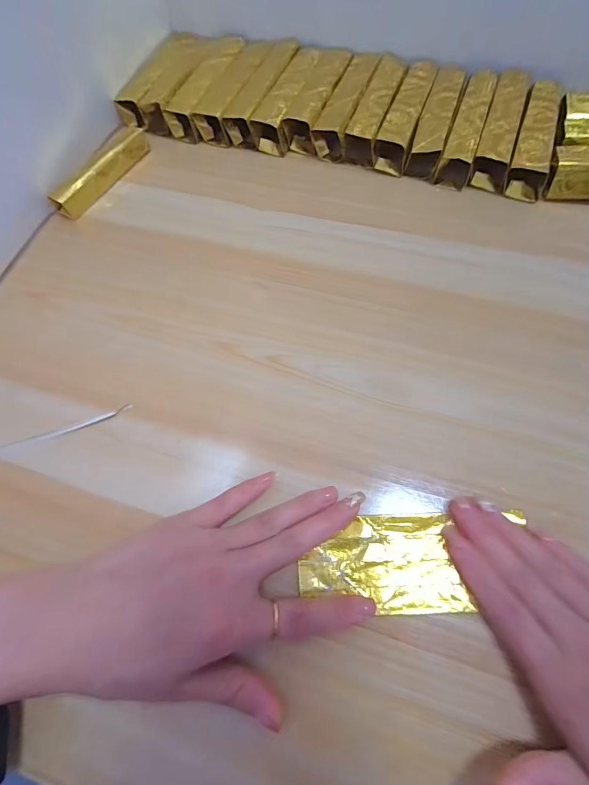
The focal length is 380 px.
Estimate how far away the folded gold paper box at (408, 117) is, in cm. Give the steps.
Opposite edges: (423, 60), (384, 173)
True size ≈ 11.4 cm
Size in pixels = √((423 - 384)² + (173 - 60)²) = 120 px
Depth = focal length · true size / size in pixels = 380 · 11.4 / 120 = 36.1 cm
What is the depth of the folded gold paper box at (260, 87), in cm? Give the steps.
Opposite edges: (284, 40), (233, 145)
True size ≈ 12.0 cm
Size in pixels = √((284 - 233)² + (145 - 40)²) = 117 px
Depth = focal length · true size / size in pixels = 380 · 12.0 / 117 = 39.0 cm
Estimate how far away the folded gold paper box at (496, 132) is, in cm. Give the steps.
Opposite edges: (516, 70), (485, 191)
True size ≈ 11.4 cm
Size in pixels = √((516 - 485)² + (191 - 70)²) = 125 px
Depth = focal length · true size / size in pixels = 380 · 11.4 / 125 = 34.7 cm
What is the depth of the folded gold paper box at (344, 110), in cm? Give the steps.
Opposite edges: (362, 53), (320, 158)
True size ≈ 11.1 cm
Size in pixels = √((362 - 320)² + (158 - 53)²) = 113 px
Depth = focal length · true size / size in pixels = 380 · 11.1 / 113 = 37.3 cm
